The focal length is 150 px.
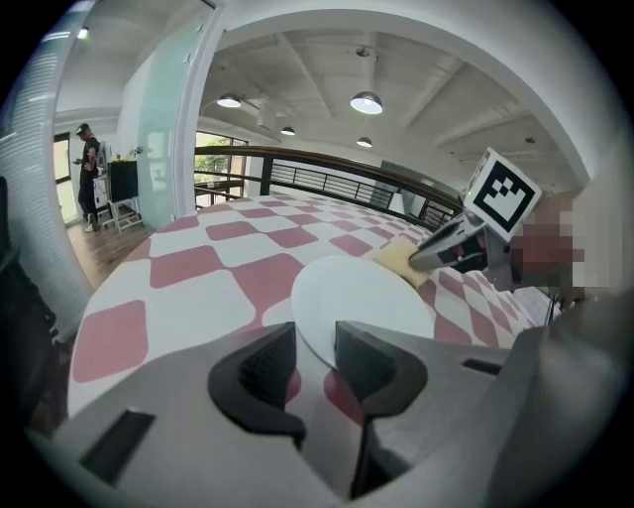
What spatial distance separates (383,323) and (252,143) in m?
7.270

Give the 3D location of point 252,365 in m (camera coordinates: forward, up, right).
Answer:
(0.061, -0.059, -0.032)

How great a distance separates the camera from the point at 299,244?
0.795 ft

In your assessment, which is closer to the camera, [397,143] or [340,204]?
[340,204]

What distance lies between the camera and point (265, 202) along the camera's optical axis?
0.424 meters

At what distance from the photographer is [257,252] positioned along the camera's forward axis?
19.9cm

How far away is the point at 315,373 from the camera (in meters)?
0.088

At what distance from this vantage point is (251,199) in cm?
42.7

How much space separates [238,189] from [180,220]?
21.644 feet

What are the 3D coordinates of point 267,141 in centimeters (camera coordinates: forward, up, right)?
(550.6, 474.8, -205.1)

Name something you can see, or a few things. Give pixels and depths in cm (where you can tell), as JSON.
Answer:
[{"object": "person", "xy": [89, 174]}, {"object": "cloth", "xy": [396, 259], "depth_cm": 22.5}]

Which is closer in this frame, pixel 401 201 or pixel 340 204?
pixel 340 204

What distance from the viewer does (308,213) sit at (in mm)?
409

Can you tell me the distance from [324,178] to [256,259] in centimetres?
621.8

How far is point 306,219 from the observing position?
359mm

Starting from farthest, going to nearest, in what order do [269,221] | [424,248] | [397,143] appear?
1. [397,143]
2. [269,221]
3. [424,248]

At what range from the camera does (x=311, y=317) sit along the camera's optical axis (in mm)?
121

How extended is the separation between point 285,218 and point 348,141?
20.562 feet
